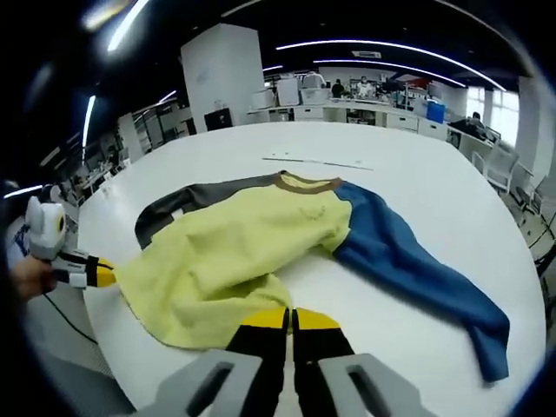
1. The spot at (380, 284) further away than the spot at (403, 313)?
yes
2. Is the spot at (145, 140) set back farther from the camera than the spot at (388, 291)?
yes
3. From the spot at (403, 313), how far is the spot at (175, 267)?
The 3D distance between the spot at (403, 313) and the spot at (175, 267) comes to 0.250 metres.
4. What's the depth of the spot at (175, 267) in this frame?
The image puts the spot at (175, 267) at a depth of 0.174 metres.
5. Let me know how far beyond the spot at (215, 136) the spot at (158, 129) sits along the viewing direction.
The depth of the spot at (158, 129) exceeds that of the spot at (215, 136) by 3.245 metres.
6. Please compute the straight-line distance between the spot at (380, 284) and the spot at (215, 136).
The actual distance between the spot at (380, 284) and the spot at (215, 136) is close to 1.142 metres.
